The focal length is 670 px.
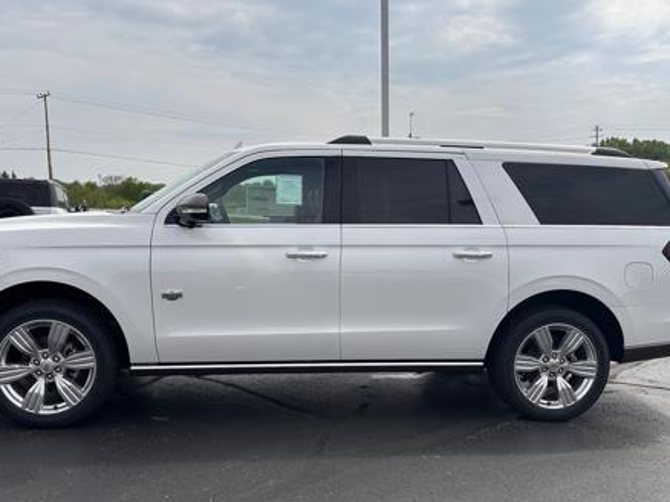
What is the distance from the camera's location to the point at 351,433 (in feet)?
15.0

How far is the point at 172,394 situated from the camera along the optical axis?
18.1 ft

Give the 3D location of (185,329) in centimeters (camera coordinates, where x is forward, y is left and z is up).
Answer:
(454, 101, -54)

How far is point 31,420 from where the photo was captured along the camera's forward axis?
4499 millimetres

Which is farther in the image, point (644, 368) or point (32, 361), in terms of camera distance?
point (644, 368)

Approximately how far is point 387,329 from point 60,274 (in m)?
2.24

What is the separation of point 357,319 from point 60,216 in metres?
2.23

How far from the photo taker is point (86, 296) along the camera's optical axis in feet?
15.1

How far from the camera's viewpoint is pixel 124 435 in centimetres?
447

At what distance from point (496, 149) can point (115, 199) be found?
37317 mm

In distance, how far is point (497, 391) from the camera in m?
4.92

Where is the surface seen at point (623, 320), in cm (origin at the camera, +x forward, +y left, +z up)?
(496, -213, -52)

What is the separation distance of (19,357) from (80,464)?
1.02 metres

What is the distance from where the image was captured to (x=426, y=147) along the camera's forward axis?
5050 mm

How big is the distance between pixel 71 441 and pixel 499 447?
280 cm

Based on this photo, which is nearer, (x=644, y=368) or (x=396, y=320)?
(x=396, y=320)

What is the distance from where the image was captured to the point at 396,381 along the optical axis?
6069 mm

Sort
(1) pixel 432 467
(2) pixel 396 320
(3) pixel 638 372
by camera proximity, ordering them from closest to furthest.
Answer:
(1) pixel 432 467 < (2) pixel 396 320 < (3) pixel 638 372

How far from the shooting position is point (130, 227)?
4.57 metres

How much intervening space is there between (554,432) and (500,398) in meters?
0.55

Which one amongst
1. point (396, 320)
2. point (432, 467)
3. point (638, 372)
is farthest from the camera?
point (638, 372)

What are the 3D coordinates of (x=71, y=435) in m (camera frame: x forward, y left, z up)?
(4.44, 1.77, -1.23)

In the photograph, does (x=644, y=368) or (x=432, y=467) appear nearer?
(x=432, y=467)
